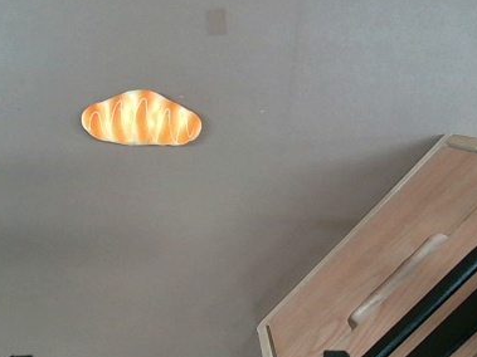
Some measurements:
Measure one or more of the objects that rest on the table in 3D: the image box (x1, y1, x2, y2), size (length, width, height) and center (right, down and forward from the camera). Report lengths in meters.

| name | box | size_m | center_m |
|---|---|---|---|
| orange bread toy | [82, 91, 201, 146] | [0.136, 0.061, 0.015] | [-0.111, -0.072, 0.569] |

